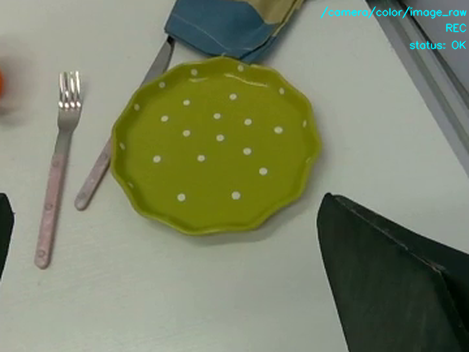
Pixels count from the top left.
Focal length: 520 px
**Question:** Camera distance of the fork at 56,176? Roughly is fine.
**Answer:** 50 cm

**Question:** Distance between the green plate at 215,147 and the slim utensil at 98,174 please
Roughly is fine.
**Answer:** 12 cm

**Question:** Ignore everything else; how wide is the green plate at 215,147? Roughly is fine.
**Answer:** 19 cm

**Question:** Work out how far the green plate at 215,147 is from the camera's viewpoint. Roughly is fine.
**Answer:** 49 cm

